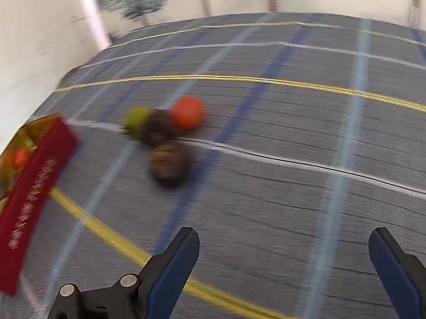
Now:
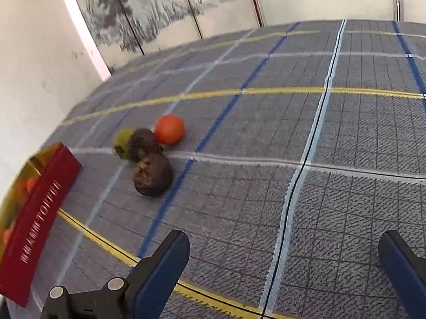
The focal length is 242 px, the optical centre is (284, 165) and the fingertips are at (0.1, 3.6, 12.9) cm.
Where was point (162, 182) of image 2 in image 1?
[183, 173]
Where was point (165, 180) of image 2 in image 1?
[184, 171]
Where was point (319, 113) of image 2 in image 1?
[351, 118]
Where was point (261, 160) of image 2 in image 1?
[296, 161]
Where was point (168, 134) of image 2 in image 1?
[187, 118]
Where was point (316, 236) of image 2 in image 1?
[358, 250]
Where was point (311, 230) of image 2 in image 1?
[354, 243]
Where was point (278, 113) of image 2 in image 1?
[308, 111]
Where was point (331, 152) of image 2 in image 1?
[364, 161]
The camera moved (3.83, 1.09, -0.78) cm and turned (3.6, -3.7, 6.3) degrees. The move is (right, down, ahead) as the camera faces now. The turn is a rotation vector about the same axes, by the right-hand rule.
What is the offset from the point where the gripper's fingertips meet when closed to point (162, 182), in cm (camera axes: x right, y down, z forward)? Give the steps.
In image 1: (183, 173)
Lens distortion: too large to triangulate
Depth: about 18.4 cm
Right of the camera: about -10.2 cm
Down from the camera: about 1.4 cm
Offset = (right, down, depth) - fingertips = (-10.2, 1.4, 18.4) - (0.1, 3.6, 12.9) = (-10.3, -2.2, 5.5) cm
If I closed now, would that point be between the fingertips? no
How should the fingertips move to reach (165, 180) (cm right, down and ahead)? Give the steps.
In image 1: (184, 171)
Lens distortion: too large to triangulate
Depth: about 18.6 cm
Right of the camera: about -10.0 cm
Down from the camera: about 1.3 cm
Offset = (right, down, depth) - fingertips = (-10.0, 1.3, 18.6) - (0.1, 3.6, 12.9) = (-10.1, -2.3, 5.7) cm
If I closed now, would that point be between the fingertips? no
